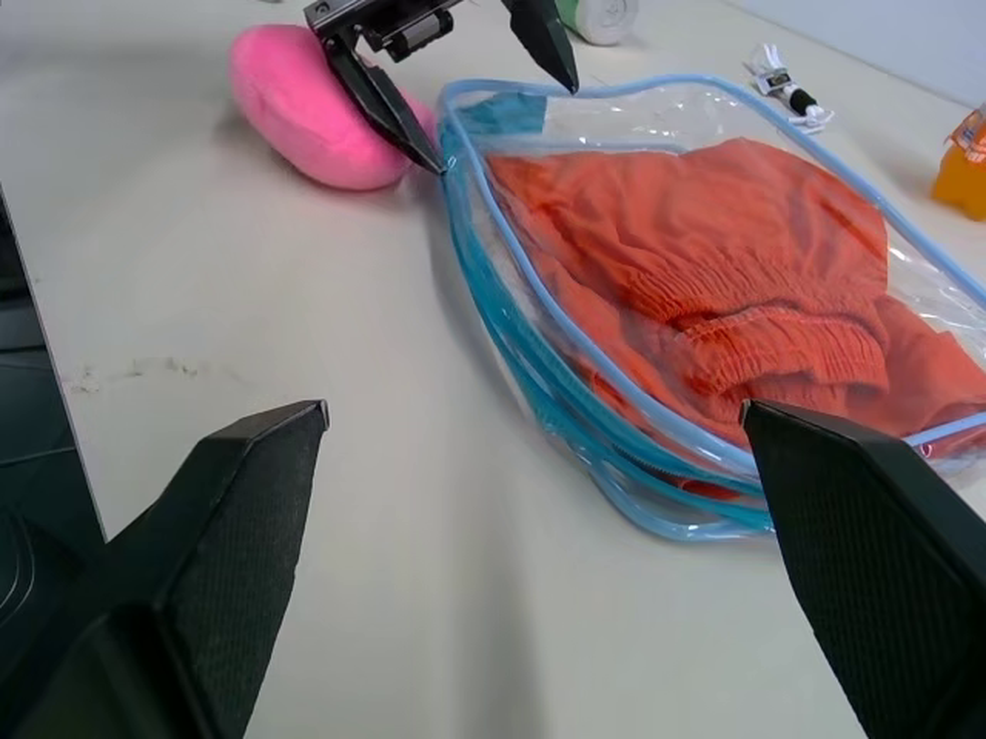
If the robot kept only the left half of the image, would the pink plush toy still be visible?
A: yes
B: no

A

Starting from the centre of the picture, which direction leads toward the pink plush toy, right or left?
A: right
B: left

B

